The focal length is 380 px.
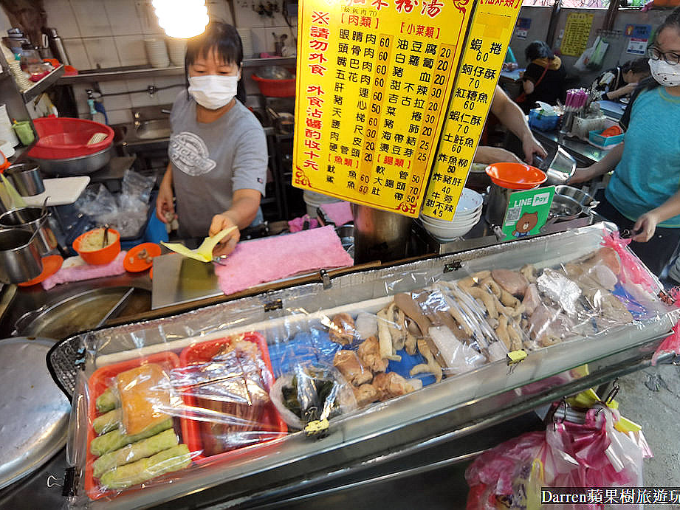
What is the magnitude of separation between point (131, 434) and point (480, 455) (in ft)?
6.05

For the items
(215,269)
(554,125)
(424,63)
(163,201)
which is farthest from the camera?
(554,125)

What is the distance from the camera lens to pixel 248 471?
123 centimetres

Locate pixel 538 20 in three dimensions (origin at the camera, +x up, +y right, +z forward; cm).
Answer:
(440, 372, 716)

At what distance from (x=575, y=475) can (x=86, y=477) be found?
2.03 m

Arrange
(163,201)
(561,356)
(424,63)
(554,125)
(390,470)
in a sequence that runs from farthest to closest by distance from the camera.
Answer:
(554,125) → (163,201) → (390,470) → (561,356) → (424,63)

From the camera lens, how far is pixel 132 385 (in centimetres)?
131

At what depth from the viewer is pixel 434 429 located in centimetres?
149

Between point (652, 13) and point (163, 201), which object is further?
point (652, 13)

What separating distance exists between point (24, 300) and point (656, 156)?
4.17m

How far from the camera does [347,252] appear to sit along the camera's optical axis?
6.65 ft

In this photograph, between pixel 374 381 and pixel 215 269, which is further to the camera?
pixel 215 269

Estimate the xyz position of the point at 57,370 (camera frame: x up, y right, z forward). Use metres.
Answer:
(-0.40, -0.99, 1.35)

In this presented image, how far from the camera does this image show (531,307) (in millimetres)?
1709

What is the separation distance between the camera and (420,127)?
1.35m

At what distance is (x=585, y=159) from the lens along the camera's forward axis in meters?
4.22

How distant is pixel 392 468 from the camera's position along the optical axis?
2.24 m

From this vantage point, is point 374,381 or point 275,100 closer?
point 374,381

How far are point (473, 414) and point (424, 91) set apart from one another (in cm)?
125

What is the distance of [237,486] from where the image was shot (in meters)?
1.27

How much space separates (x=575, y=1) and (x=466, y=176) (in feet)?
25.5

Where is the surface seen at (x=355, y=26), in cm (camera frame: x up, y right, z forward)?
(73, 5, 123)

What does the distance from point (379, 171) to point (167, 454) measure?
119 cm
